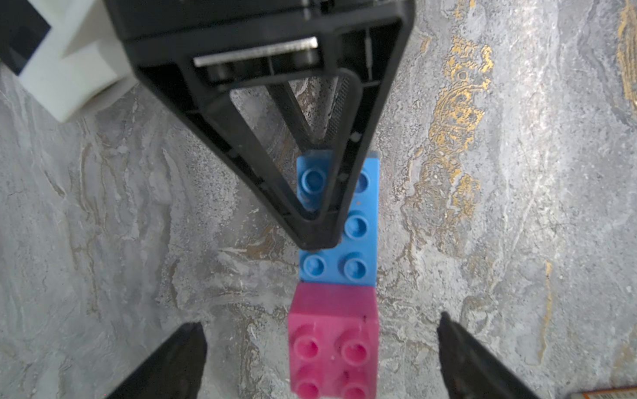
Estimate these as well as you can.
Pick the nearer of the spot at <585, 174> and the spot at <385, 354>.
spot at <585, 174>
